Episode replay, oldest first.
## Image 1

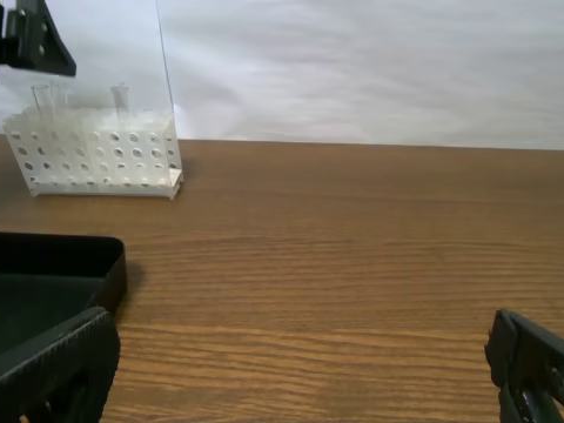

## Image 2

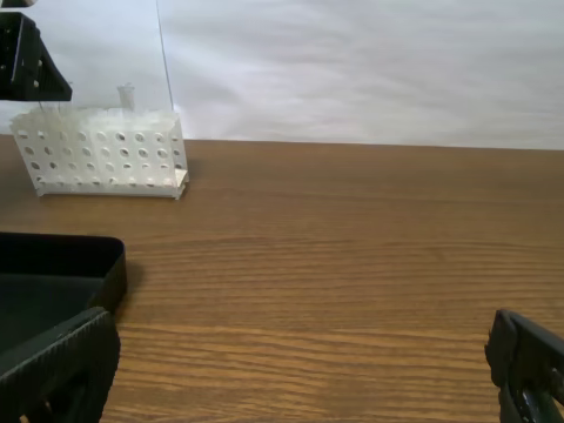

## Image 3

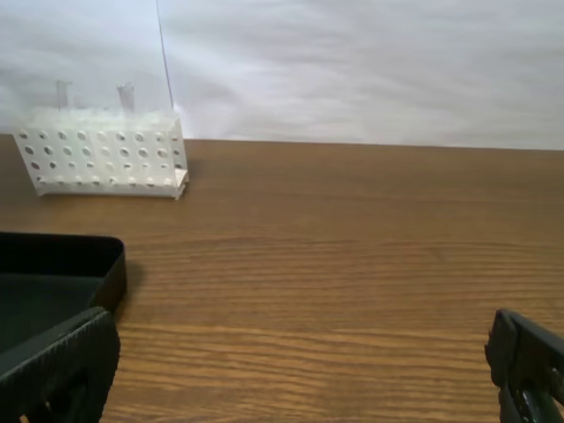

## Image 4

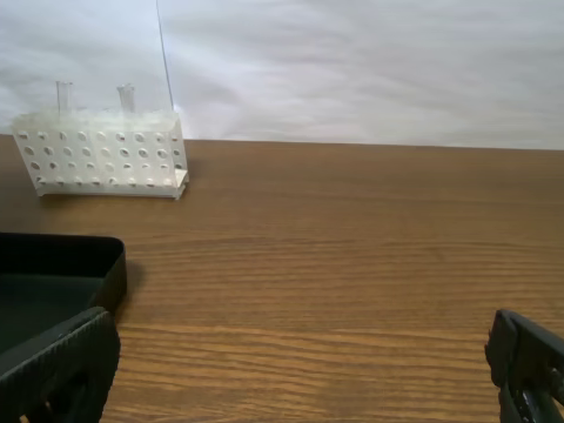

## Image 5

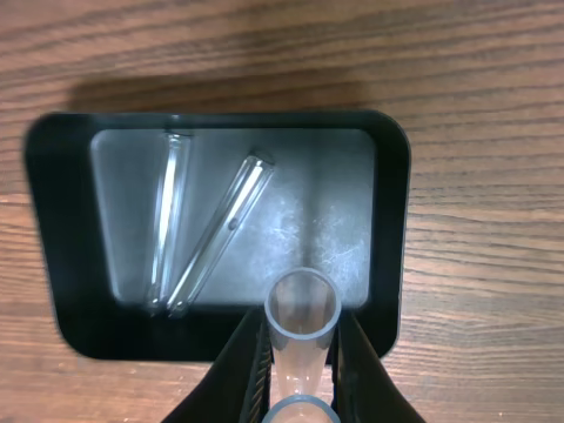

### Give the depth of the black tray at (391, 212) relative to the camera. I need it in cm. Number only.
20.2

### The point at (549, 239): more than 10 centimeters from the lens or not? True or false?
true

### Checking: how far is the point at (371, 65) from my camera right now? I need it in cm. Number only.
20.5

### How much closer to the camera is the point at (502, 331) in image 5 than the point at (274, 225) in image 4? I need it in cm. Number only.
19.3

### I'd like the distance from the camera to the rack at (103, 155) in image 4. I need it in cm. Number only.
45.2

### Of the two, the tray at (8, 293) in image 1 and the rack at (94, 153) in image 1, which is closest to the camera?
tray

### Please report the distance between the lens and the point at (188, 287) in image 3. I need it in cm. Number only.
34.6

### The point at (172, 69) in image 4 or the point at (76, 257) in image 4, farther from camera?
point at (172, 69) in image 4

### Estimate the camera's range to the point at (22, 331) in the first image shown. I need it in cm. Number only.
30.3

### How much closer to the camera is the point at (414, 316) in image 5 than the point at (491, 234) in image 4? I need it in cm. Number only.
17.2

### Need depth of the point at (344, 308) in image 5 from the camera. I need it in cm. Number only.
23.4

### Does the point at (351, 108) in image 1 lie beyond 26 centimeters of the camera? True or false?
true

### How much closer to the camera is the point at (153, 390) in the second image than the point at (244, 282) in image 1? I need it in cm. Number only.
8.8

